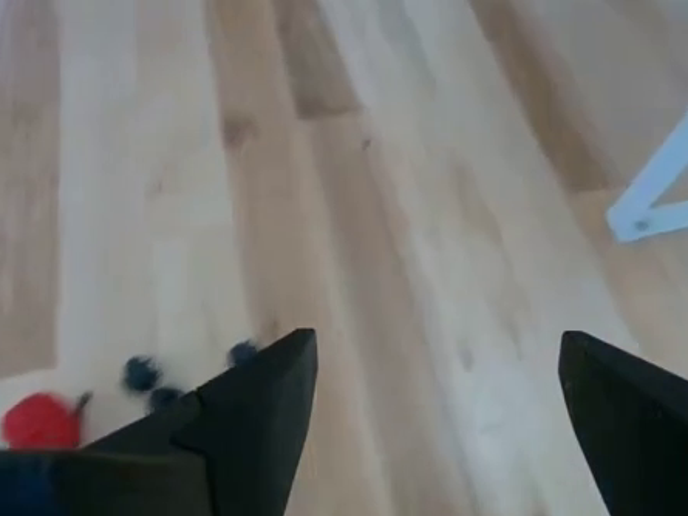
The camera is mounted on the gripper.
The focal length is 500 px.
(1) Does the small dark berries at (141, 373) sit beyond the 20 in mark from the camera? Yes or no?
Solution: no
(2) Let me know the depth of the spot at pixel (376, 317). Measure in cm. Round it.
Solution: 24 cm
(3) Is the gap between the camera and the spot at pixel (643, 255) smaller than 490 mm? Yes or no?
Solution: yes
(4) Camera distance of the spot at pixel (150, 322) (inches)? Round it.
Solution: 10 in
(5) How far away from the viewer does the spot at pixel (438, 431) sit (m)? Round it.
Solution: 0.21 m
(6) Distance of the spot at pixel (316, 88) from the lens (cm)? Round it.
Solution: 30 cm
